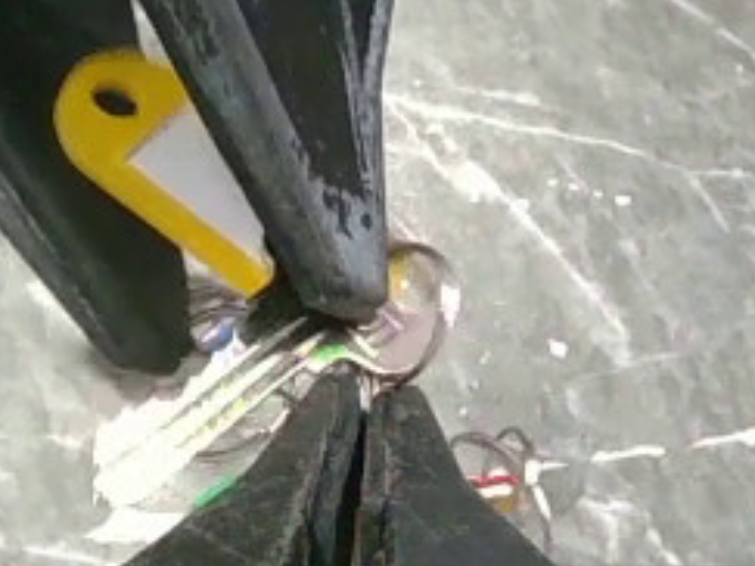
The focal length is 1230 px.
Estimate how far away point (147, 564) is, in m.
0.090
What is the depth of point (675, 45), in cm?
52.8
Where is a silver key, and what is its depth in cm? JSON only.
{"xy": [389, 349], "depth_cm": 16.0}
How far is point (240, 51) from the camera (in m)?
0.127
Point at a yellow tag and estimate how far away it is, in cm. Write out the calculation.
Position in the image: (128, 125)
Opposite edges: (91, 60), (208, 269)
Size in pixels = √((208 - 91)² + (269 - 60)²) = 240 px
Real size ≈ 2.9 cm
Distance from the camera = focal length · real size / size in pixels = 1230 · 2.9 / 240 = 14.9 cm
